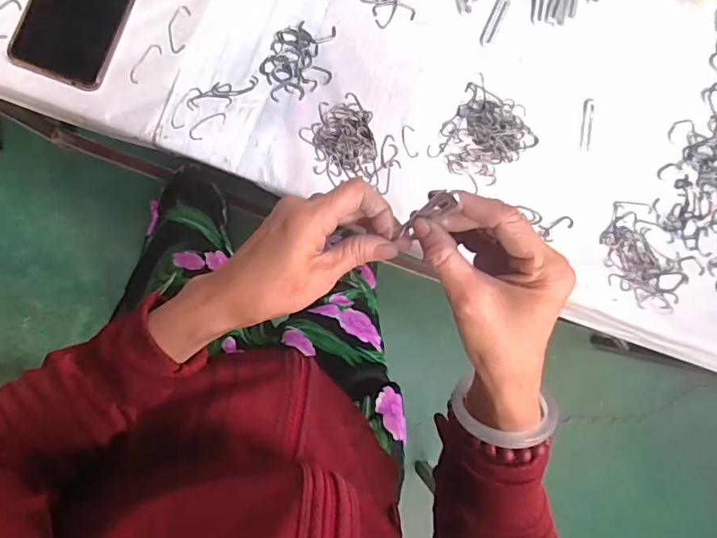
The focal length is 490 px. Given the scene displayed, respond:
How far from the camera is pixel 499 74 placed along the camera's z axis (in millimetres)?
487

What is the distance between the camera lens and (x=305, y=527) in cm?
26.2

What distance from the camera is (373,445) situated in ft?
1.467

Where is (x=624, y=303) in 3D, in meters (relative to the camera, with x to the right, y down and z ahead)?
(0.276, 0.032, 0.555)

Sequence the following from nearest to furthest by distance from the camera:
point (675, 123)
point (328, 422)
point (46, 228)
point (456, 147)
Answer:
1. point (328, 422)
2. point (456, 147)
3. point (675, 123)
4. point (46, 228)

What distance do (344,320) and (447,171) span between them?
0.932 feet

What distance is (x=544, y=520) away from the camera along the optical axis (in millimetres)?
377

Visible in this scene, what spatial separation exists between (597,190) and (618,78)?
0.393ft

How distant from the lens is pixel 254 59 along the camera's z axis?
1.416 ft

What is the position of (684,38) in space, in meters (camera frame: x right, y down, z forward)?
(0.359, -0.259, 0.556)

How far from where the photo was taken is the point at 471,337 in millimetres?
292

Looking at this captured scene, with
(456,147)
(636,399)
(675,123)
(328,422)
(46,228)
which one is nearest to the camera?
(328,422)

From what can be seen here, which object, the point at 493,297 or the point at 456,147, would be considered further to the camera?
the point at 456,147

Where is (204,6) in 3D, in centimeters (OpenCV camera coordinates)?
(-14.3, -24.4, 41.7)

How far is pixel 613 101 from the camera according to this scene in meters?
0.521

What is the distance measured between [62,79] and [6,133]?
88.3 centimetres

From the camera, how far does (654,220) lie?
556mm

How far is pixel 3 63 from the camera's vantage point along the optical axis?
374 mm

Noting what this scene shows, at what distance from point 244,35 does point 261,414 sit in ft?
1.104

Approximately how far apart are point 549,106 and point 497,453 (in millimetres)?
348

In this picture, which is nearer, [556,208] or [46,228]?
[556,208]

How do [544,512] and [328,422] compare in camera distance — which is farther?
[328,422]

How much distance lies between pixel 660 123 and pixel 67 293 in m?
1.265
